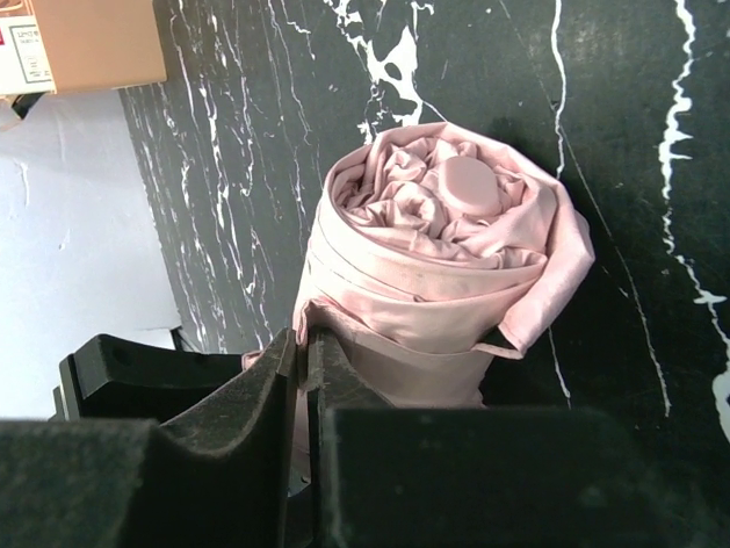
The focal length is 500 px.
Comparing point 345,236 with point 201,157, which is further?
point 201,157

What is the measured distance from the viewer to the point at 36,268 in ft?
2.17

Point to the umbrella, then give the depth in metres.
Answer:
[441,244], 0.128 metres

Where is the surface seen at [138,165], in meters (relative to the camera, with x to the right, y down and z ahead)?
(-0.312, -0.149, 0.671)

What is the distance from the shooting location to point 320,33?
0.20m

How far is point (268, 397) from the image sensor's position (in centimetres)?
8.9

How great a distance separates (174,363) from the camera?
175 mm

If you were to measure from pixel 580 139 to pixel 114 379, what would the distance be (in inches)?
5.80

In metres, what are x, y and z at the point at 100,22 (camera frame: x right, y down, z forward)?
(-0.208, -0.198, 0.380)

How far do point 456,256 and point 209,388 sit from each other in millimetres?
104

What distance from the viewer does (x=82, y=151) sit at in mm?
670

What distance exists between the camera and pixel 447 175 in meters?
0.13

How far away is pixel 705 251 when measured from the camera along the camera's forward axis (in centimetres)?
10.6

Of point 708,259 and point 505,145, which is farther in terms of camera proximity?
point 505,145

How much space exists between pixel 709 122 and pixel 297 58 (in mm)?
170

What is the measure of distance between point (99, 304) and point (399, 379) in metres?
0.70

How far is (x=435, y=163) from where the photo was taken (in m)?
0.14

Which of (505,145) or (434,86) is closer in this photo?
(505,145)
